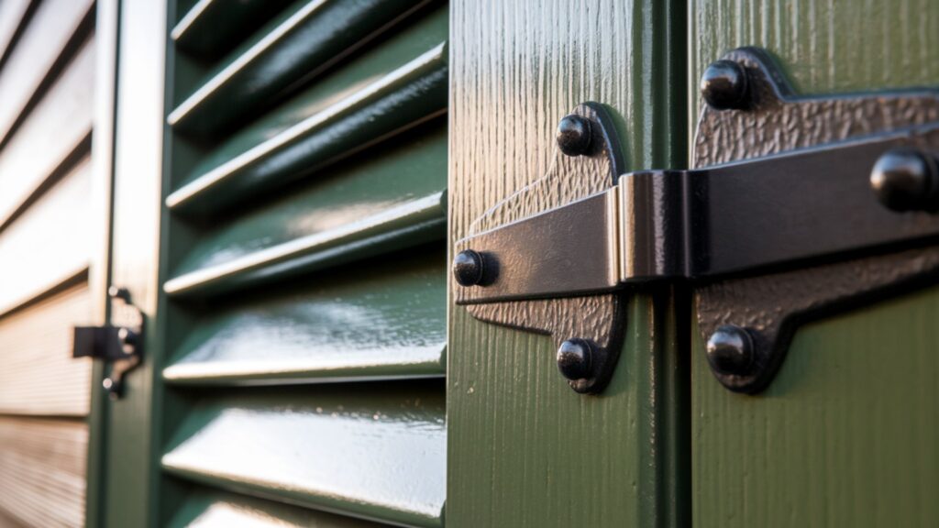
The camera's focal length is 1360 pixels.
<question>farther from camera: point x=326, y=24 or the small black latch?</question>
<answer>the small black latch</answer>
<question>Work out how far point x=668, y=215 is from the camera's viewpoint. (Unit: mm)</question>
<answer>451mm</answer>
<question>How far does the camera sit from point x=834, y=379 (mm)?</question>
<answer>431mm</answer>
